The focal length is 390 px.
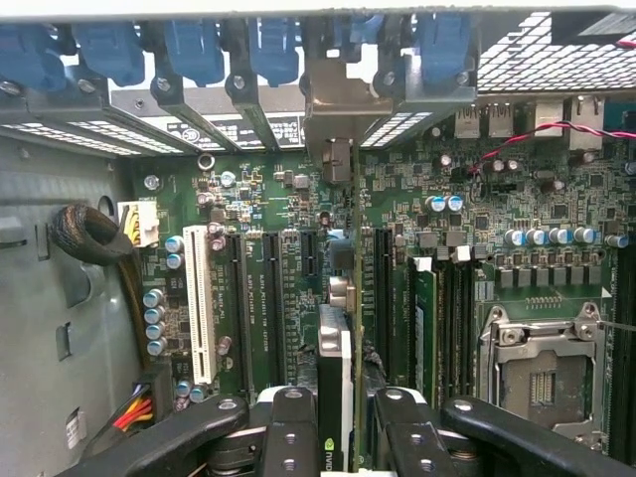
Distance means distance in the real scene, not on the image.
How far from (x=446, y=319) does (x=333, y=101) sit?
158 millimetres

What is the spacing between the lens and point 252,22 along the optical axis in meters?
0.091

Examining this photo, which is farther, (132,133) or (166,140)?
(166,140)

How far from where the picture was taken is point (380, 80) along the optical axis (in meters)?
0.108

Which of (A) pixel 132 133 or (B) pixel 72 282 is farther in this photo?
(B) pixel 72 282

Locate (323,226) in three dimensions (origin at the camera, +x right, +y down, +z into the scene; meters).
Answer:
(0.004, -0.009, 0.220)

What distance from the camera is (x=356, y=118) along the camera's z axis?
0.116m

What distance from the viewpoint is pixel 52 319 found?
0.511 feet

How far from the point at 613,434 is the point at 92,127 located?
319 millimetres

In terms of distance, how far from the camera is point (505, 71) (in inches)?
5.92

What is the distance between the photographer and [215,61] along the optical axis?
0.096 metres

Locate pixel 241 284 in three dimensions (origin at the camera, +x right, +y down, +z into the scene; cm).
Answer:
(-4.2, 2.3, 21.8)

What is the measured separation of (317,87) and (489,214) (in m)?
0.152

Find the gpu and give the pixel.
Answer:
[333,359]

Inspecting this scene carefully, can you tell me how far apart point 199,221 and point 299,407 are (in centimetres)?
14.4

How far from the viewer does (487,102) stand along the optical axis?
0.193m

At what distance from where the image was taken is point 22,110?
0.348 ft

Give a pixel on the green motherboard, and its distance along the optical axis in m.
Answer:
[287,200], 0.218 m

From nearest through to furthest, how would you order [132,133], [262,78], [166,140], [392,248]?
[262,78] < [132,133] < [166,140] < [392,248]
